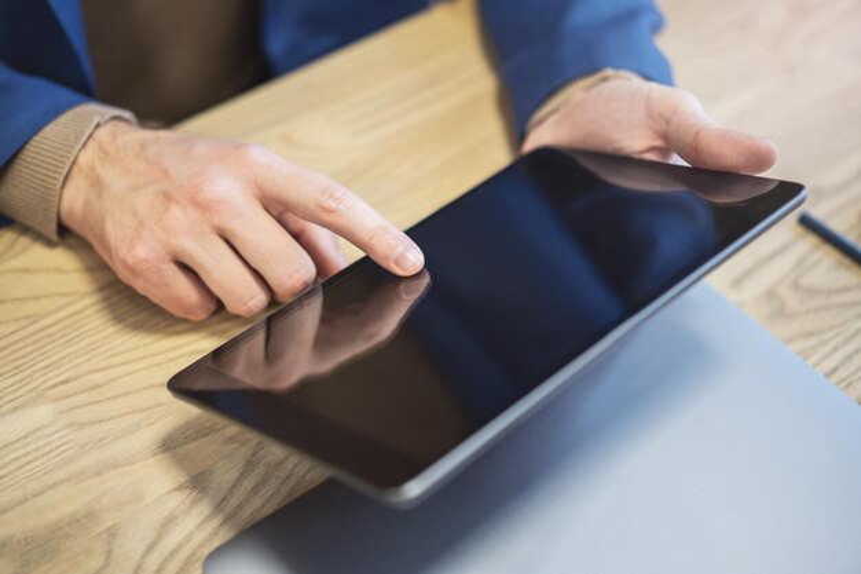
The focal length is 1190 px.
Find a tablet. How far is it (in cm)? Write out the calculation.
Pixel: (482, 314)
Endpoints: (245, 424), (790, 182)
Apparent span = √((790 - 245)² + (424 - 182)²) = 596 px
Physical span ≈ 22.0 cm
Depth = focal length · physical span / apparent span = 1190 · 22.0 / 596 = 43.9 cm
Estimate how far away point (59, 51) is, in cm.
58.7
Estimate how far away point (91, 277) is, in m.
0.53
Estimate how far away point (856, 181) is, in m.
0.58
